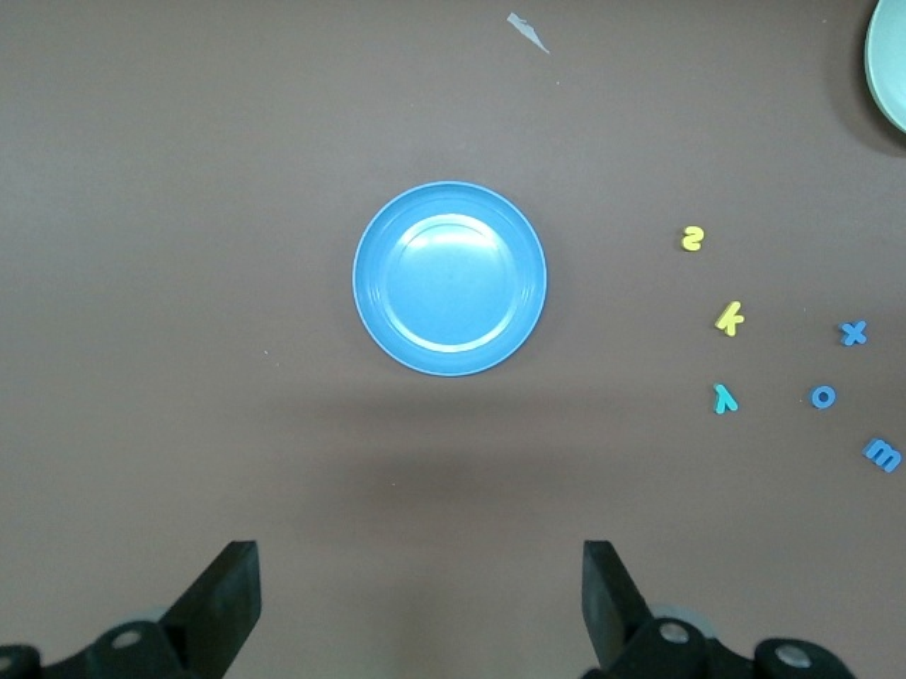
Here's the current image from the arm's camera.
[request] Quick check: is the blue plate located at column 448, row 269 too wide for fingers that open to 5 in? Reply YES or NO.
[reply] YES
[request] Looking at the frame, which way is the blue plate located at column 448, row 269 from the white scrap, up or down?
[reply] Down
